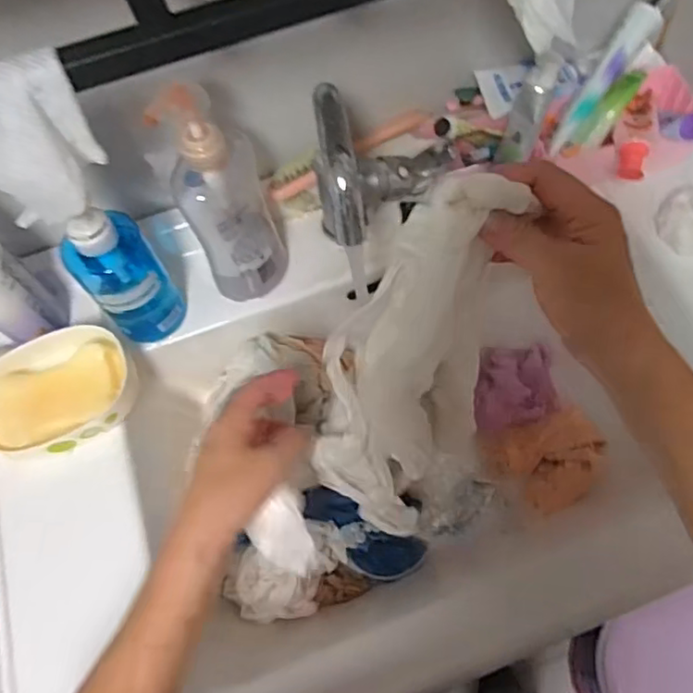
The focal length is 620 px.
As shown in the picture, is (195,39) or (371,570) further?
(371,570)

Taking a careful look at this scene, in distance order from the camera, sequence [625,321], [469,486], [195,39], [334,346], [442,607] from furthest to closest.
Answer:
[469,486] > [442,607] > [334,346] > [195,39] > [625,321]

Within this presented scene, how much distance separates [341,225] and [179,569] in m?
0.255

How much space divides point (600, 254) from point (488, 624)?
0.325 meters

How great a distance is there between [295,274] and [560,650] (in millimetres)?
1027

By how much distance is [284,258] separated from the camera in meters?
0.644

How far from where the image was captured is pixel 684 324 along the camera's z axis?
0.597 m

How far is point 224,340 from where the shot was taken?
64.7cm

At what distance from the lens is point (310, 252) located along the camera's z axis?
66.7cm

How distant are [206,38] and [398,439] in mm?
313

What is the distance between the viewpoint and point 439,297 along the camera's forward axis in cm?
36.2

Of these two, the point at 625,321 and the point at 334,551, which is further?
the point at 334,551

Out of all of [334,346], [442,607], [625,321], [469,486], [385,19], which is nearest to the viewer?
[625,321]

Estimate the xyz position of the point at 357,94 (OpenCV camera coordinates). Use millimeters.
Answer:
(12, -254, 619)

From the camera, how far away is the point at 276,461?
0.414 m

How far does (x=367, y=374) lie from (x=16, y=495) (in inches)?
13.74

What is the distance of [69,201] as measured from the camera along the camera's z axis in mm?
418

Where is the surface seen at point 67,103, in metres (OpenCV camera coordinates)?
(-0.166, -0.146, 0.375)

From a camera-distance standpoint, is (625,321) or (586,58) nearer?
(625,321)

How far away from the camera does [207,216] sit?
521 mm

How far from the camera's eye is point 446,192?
0.305m

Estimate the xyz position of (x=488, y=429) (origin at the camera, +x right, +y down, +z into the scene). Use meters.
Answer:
(0.154, 0.088, 0.664)

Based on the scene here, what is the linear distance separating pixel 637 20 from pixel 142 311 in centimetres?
53.9
